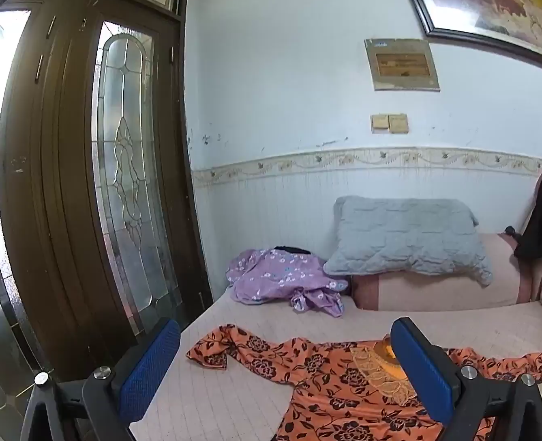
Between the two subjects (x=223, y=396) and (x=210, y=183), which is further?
(x=210, y=183)

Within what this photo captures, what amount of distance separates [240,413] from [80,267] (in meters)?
0.74

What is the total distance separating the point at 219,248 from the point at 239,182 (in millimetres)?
423

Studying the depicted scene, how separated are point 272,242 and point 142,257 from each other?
672mm

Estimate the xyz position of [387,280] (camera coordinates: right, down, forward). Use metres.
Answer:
(0.424, 0.212, 0.811)

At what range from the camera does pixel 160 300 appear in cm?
108.3

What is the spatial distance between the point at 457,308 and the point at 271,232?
961 mm

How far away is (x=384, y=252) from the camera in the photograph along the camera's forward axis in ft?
2.54

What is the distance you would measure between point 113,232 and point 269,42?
121.1 centimetres

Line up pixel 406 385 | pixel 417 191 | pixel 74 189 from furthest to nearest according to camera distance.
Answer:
pixel 417 191 → pixel 74 189 → pixel 406 385

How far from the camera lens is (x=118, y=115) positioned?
88.0 centimetres

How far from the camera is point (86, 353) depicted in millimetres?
645

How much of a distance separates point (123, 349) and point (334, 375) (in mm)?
858

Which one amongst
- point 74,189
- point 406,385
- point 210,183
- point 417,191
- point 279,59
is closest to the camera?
point 406,385

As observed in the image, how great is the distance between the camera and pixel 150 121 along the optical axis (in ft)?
3.46

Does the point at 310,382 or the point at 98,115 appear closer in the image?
the point at 310,382

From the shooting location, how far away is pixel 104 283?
79.5cm

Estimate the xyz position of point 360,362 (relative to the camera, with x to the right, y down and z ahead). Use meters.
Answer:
(0.232, 0.364, 0.540)

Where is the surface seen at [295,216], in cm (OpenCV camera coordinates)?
(12.2, -2.2, 124.4)

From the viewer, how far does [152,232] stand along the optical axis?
3.539 ft

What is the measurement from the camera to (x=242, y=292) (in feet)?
3.16

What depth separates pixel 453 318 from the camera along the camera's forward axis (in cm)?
63.6

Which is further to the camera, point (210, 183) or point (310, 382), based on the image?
point (210, 183)
